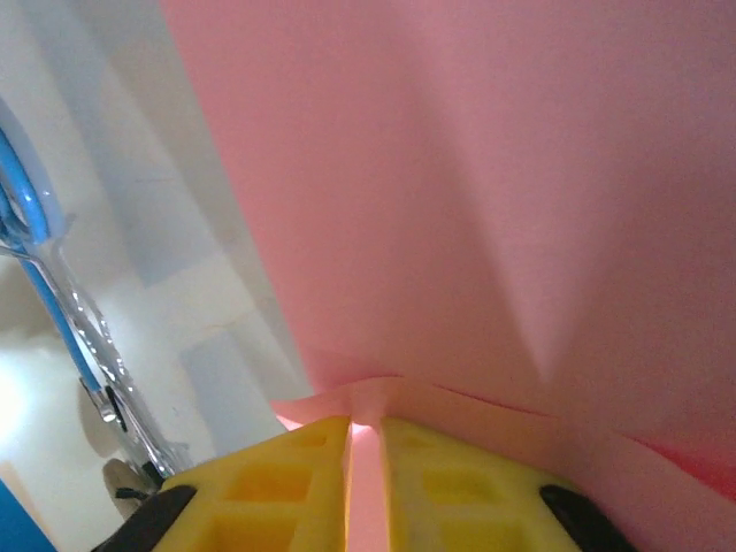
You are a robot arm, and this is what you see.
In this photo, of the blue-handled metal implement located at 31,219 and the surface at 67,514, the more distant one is the surface at 67,514.
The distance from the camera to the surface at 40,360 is 22 in.
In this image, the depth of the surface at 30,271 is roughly 15 in.
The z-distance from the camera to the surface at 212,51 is 3 in.
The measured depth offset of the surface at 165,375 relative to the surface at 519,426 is 6 in.
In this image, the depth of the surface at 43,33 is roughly 5 in.
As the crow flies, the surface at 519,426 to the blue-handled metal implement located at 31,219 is 11 in.
